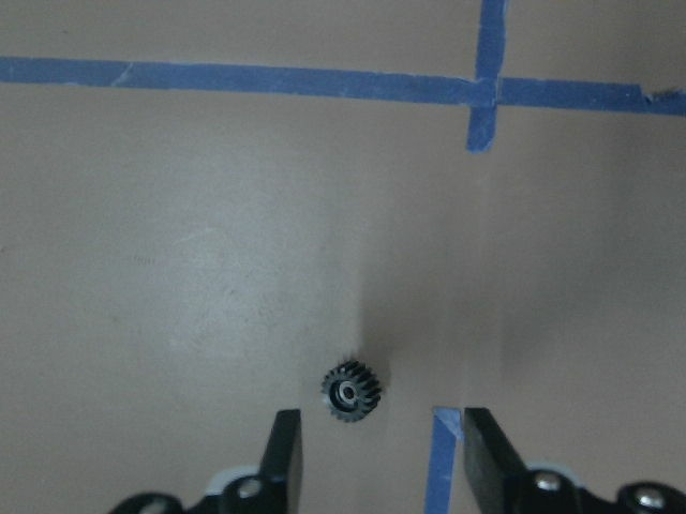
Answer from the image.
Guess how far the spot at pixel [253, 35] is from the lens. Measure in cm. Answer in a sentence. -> Its depth is about 18.8cm.
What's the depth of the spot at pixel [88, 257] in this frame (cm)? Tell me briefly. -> 20.7cm.
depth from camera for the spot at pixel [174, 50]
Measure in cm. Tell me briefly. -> Around 19.2cm.
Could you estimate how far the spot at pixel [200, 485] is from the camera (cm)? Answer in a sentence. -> I'd estimate 21.7cm.
